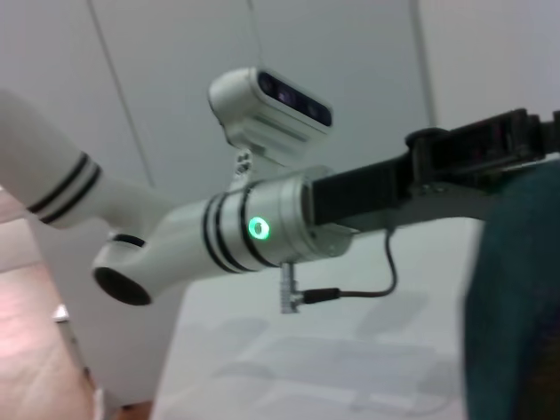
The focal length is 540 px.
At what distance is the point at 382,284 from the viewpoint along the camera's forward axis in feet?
1.797

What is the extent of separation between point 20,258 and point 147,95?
2.526 m

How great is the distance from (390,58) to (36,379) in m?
1.853

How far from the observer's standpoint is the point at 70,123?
1.277 m

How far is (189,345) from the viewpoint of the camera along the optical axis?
1.657 feet

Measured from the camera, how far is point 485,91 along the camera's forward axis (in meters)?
0.936

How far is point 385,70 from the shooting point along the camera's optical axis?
116.4 centimetres

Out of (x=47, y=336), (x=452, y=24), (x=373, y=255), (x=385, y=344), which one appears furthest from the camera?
(x=47, y=336)

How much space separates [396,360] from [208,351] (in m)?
0.170

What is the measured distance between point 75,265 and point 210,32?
2.691ft

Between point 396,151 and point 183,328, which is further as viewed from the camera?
point 396,151

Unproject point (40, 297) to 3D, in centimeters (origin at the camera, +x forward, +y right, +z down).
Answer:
(296.9, -130.3, 47.9)

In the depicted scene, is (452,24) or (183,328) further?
(452,24)

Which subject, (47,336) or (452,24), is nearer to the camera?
(452,24)

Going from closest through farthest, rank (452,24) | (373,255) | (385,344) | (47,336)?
1. (385,344)
2. (373,255)
3. (452,24)
4. (47,336)

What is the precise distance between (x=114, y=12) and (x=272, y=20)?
345 mm

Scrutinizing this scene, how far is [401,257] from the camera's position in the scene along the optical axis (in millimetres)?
600

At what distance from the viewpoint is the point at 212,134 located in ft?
4.068

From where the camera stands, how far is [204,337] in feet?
1.687

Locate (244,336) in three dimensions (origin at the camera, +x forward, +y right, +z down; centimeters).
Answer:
(50.3, -3.3, 11.8)

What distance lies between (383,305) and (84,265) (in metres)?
1.267

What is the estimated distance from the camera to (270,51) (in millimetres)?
1176

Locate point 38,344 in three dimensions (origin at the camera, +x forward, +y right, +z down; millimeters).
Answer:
(2445, -1081, 606)
